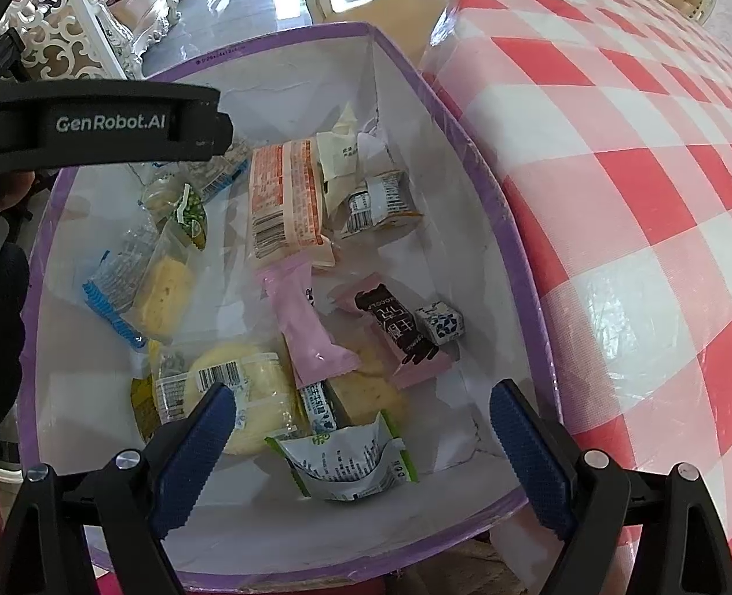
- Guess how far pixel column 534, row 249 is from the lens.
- 132 mm.
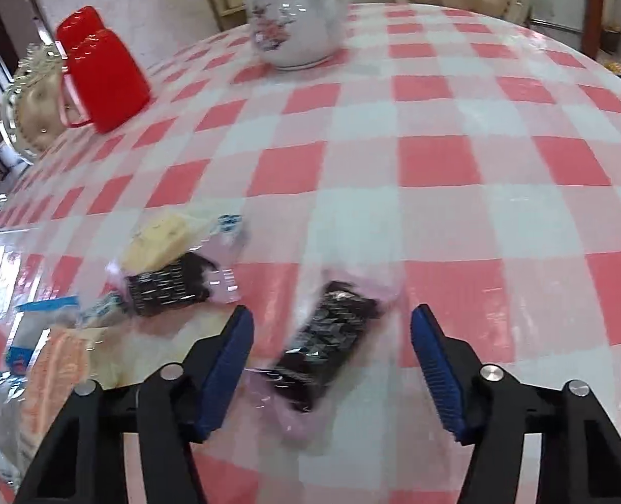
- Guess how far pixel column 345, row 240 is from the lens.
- 179 mm.
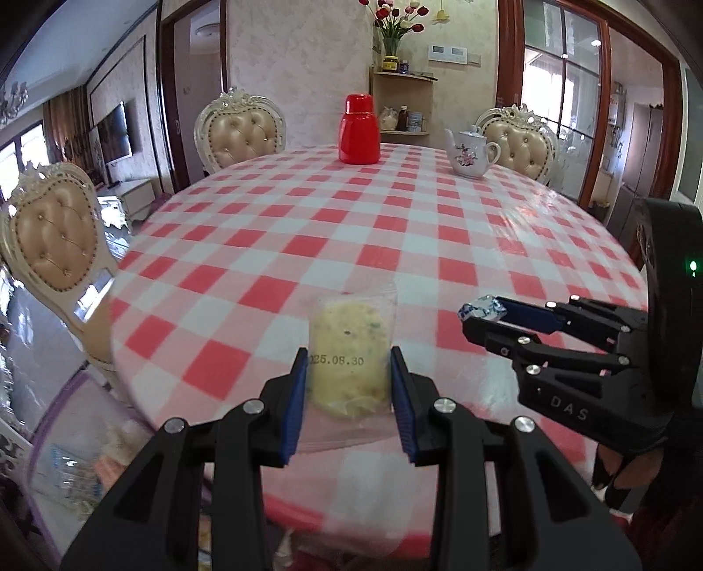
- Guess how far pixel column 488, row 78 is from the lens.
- 1096 mm.
